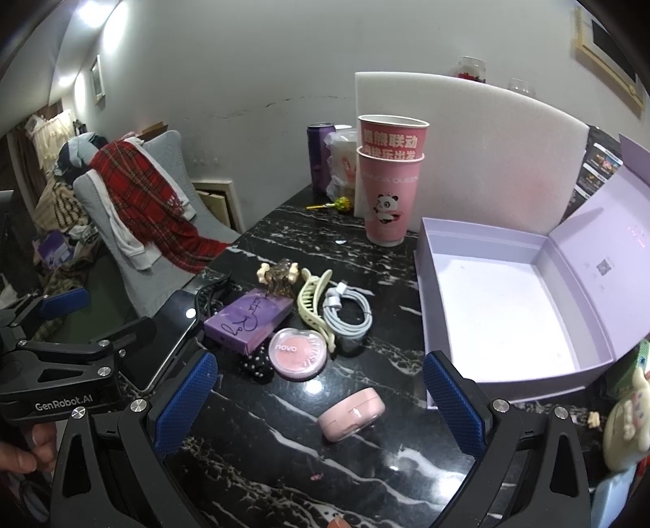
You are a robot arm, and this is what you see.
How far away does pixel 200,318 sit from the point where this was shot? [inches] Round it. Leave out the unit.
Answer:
10
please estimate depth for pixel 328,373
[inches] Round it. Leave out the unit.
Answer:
9
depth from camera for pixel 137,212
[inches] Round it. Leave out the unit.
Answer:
25
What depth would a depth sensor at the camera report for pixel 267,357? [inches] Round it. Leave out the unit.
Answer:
9
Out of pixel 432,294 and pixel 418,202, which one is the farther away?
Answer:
pixel 418,202
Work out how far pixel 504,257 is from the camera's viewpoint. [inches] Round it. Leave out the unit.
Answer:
12
